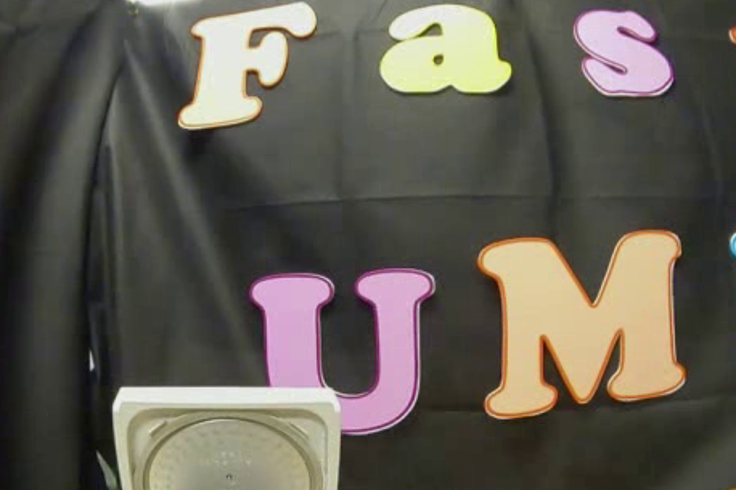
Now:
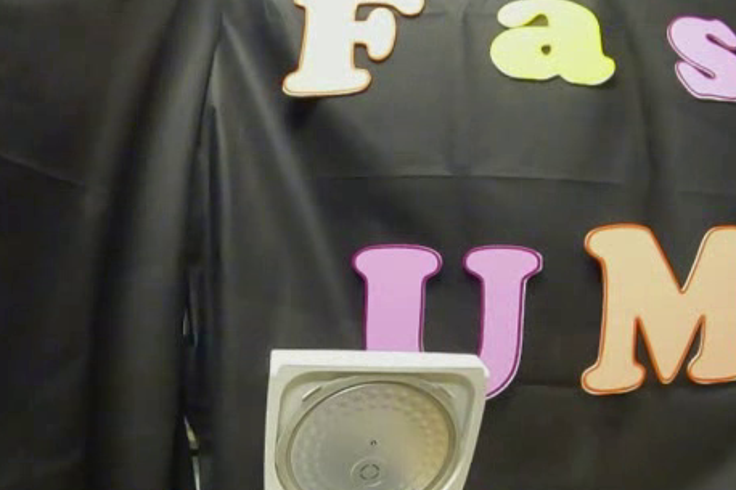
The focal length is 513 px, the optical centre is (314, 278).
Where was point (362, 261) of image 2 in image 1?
[258, 291]
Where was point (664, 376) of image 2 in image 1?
[580, 396]
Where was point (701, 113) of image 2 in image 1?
[613, 112]
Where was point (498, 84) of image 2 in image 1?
[389, 100]
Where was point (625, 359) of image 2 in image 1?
[533, 380]
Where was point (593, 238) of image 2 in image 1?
[487, 255]
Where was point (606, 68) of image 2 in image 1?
[502, 73]
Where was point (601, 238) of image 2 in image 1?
[496, 255]
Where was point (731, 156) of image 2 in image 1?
[650, 155]
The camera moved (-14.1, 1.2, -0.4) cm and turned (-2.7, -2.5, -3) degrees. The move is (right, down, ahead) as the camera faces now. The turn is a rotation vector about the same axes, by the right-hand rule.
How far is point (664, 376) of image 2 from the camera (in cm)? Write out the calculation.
In image 1: (580, 396)
Lens distortion: too large to triangulate
Depth by eye ≈ 66.6 cm
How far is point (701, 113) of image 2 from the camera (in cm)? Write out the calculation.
In image 1: (613, 112)
Lens distortion: too large to triangulate
Depth by eye ≈ 66.4 cm
